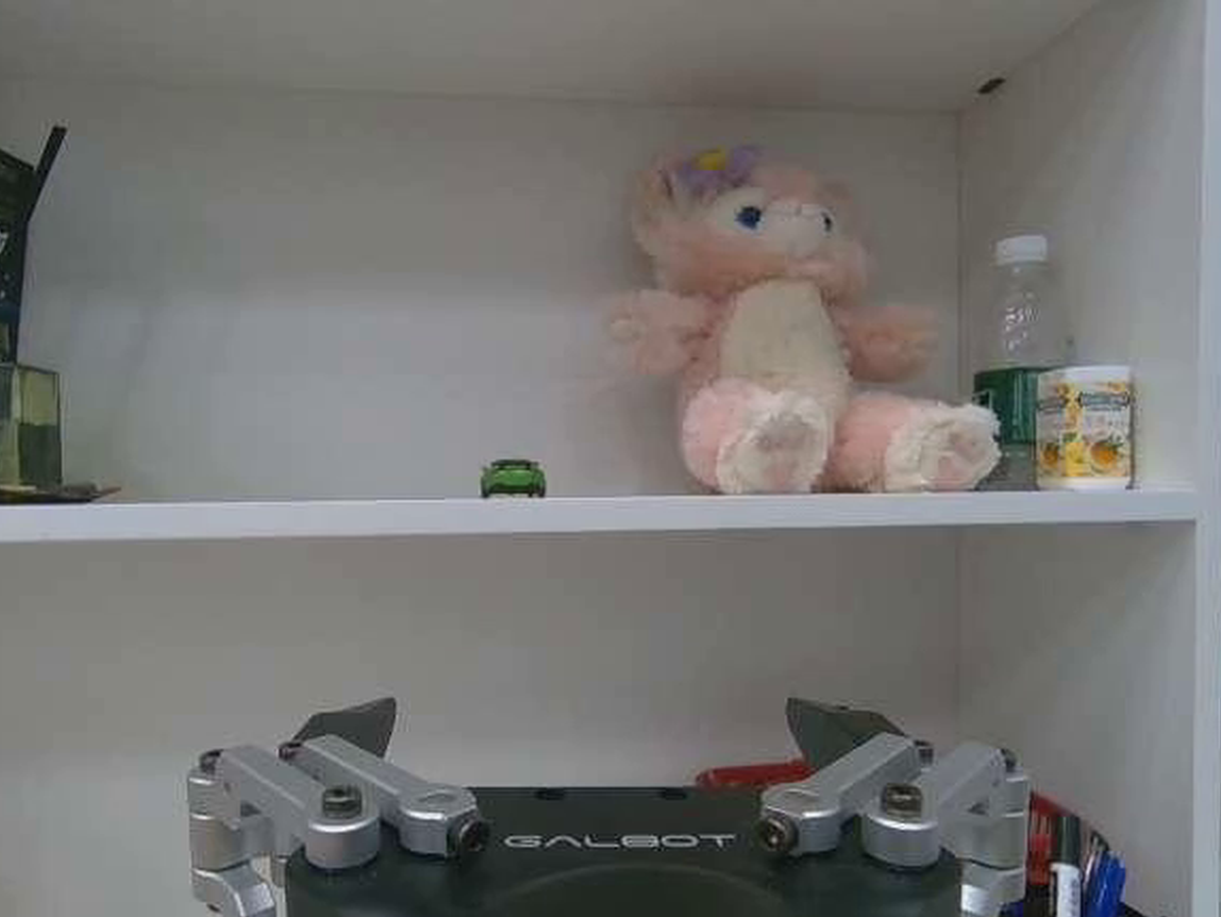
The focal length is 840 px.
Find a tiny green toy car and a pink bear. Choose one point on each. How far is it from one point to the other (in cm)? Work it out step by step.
Tiny green toy car: pixel (515, 477), depth ~ 51.1 cm
Pink bear: pixel (766, 335), depth ~ 58.0 cm
Gap in the image plane ~ 20.0 cm
Depth gap = 58.0 - 51.1 = 6.9 cm
Straight-line distance = sqrt(gap in the image plane**2 + depth gap**2) = sqrt(20.0**2 + 6.9**2) = 21.2 cm
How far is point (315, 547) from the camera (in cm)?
67.0
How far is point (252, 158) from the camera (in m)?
0.65
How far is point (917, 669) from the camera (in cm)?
72.8
